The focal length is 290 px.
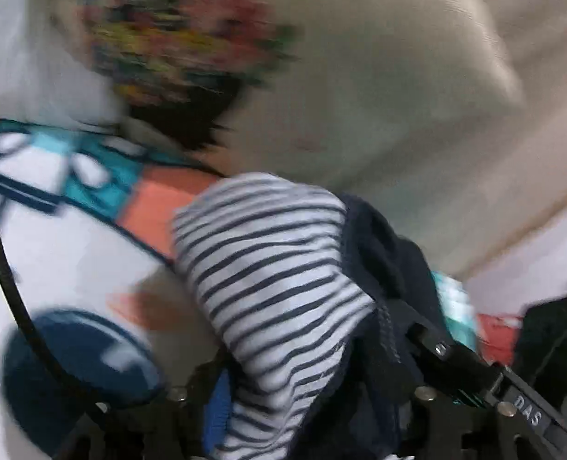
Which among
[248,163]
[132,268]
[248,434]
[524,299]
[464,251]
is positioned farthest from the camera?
[524,299]

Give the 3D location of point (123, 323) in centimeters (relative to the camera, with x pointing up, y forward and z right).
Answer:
(-5.5, 15.1, -10.2)

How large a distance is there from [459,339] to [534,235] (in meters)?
0.293

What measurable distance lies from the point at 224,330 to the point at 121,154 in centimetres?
20.3

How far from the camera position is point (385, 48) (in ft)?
0.414

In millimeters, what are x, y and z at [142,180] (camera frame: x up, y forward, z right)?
(44, 219, -121)

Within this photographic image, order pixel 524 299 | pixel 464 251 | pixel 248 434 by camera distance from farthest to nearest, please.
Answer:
pixel 524 299 > pixel 464 251 > pixel 248 434

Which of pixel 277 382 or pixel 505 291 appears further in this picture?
pixel 505 291

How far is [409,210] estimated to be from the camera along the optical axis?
36.4 centimetres

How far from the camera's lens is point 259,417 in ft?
0.289

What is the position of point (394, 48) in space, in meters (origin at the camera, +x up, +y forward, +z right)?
(0.103, 0.125, 0.058)

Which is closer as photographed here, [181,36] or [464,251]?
[181,36]

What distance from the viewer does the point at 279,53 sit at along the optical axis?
13.2 centimetres

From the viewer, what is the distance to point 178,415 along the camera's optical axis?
65mm

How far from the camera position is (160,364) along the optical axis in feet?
0.493

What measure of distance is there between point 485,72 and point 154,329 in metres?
0.279

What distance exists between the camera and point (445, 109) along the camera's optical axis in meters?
0.168

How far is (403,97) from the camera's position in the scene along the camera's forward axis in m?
0.160

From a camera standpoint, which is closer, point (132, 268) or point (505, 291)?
point (132, 268)

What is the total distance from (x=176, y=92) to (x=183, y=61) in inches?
0.93

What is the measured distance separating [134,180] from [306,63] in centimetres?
16.4

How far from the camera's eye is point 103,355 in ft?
0.432

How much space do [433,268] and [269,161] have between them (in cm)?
44.5
